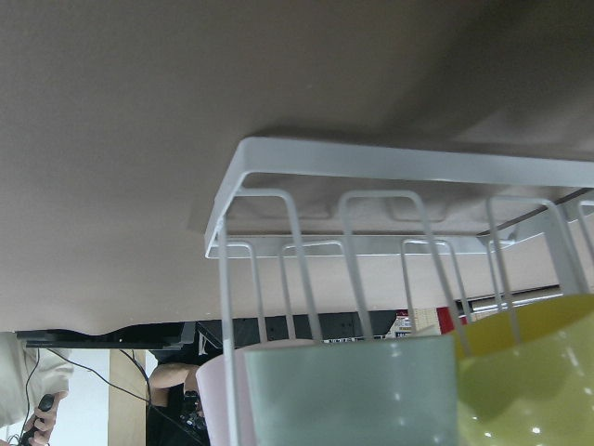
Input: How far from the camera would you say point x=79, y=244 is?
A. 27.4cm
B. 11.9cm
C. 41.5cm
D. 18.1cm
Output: A
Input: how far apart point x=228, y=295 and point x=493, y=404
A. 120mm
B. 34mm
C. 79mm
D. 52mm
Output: A
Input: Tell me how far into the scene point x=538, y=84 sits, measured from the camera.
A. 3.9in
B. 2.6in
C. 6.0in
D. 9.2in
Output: C
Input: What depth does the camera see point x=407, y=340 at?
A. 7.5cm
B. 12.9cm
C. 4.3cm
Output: B
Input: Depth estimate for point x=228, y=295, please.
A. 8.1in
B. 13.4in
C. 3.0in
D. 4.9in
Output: A
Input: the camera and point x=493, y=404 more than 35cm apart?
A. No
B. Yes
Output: A
